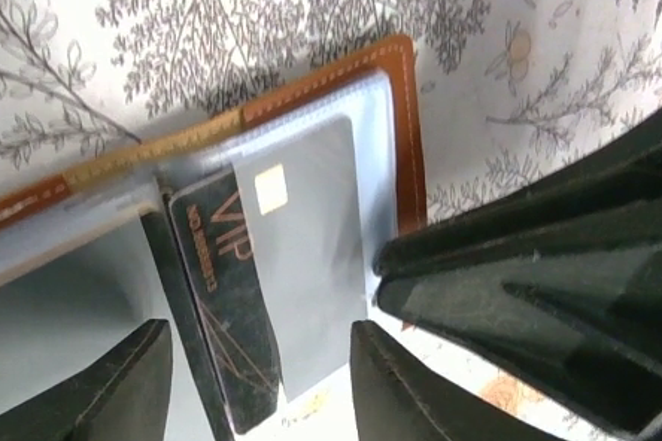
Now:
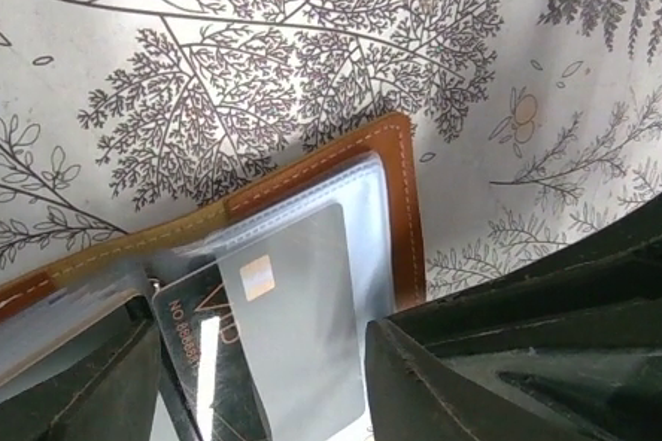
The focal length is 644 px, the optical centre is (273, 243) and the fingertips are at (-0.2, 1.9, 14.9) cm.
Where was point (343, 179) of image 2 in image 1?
[352, 94]
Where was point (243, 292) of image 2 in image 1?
[257, 204]
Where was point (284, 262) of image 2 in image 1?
[296, 176]
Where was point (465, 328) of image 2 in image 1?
[469, 243]
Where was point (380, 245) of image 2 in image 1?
[386, 167]
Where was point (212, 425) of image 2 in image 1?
[224, 349]
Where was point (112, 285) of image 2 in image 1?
[127, 195]
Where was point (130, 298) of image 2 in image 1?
[145, 212]
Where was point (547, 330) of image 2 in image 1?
[551, 235]
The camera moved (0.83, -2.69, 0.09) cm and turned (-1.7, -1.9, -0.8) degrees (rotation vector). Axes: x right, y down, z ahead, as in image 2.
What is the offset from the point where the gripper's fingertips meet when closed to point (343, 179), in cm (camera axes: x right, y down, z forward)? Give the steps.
Match in image 1: (352, 94)
Lens distortion: small
With the camera's turn undone = (352, 94) rotated by (1.7, 1.9, 0.8) degrees = (377, 74)
Disparity in y = 74 − 179 = -105 px
Pixels from centre = 74 − 243 = -169 px
Depth = (focal length × move down − pixels from centre × move ahead) ÷ disparity = (644 × (-2.69) − (-169) × 0.09) ÷ (-105) = (-1732.36 − (-15.21)) ÷ (-105) = -1717.15 ÷ (-105) = 16.4 cm
Right of the camera = (x − centre x) × depth ÷ focal length = (343 − 273) × 16.4 ÷ 644 = 1.8 cm
Down from the camera = (y − centre y) × depth ÷ focal length = (179 − 243) × 16.4 ÷ 644 = -1.6 cm
Offset = (right, down, depth) − fingertips = (1.8, -1.6, 16.4) − (-0.2, 1.9, 14.9) = (2.0, -3.5, 1.5) cm
Between the fingers? no
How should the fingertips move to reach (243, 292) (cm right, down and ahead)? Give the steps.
Match in image 1: (257, 204)
Lens distortion: small
With the camera's turn undone = (257, 204) rotated by (1.7, 1.9, 0.8) degrees = (279, 185)
Disparity in y = 185 − 292 = -107 px
Pixels from centre = 185 − 243 = -58 px
Depth = (focal length × move down − pixels from centre × move ahead) ÷ disparity = (644 × (-2.69) − (-58) × 0.09) ÷ (-107) = (-1732.36 − (-5.22)) ÷ (-107) = -1727.14 ÷ (-107) = 16.1 cm
Right of the camera = (x − centre x) × depth ÷ focal length = (243 − 273) × 16.1 ÷ 644 = -0.8 cm
Down from the camera = (y − centre y) × depth ÷ focal length = (292 − 243) × 16.1 ÷ 644 = 1.2 cm
Offset = (right, down, depth) − fingertips = (-0.8, 1.2, 16.1) − (-0.2, 1.9, 14.9) = (-0.6, -0.7, 1.2) cm
Between the fingers? maybe
